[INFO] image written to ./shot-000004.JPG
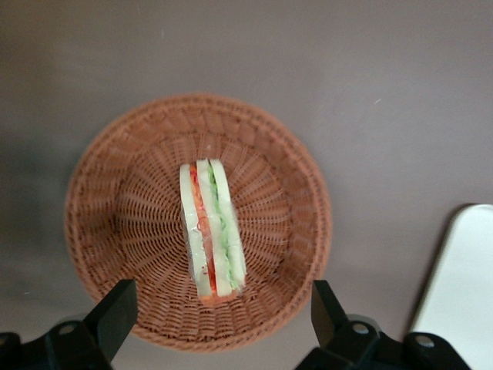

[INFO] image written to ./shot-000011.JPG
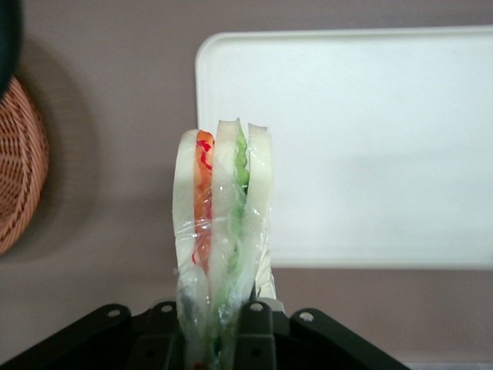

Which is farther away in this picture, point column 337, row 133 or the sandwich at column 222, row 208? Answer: Point column 337, row 133
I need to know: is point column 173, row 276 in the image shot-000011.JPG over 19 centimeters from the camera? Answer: Yes
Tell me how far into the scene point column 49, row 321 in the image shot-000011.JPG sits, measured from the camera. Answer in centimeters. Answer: 40.8 centimeters
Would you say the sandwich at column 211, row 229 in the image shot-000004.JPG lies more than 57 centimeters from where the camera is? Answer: No
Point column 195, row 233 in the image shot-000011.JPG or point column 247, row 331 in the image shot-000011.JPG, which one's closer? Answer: Point column 247, row 331 in the image shot-000011.JPG
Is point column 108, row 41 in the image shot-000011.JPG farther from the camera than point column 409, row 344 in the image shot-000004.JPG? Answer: Yes
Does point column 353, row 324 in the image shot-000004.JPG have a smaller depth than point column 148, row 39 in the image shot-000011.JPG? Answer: Yes
